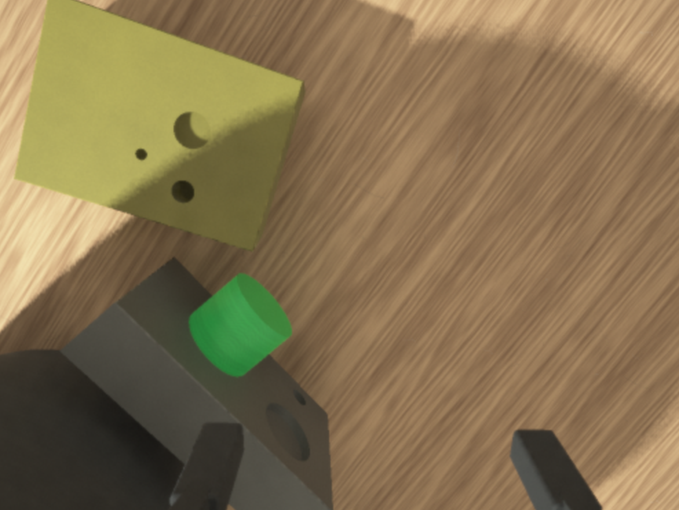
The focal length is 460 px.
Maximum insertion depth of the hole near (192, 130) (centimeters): 0.4
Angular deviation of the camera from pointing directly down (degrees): 13
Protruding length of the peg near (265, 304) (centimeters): 2.5
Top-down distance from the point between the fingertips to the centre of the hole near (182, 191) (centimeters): 8.5
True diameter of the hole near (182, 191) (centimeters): 0.8
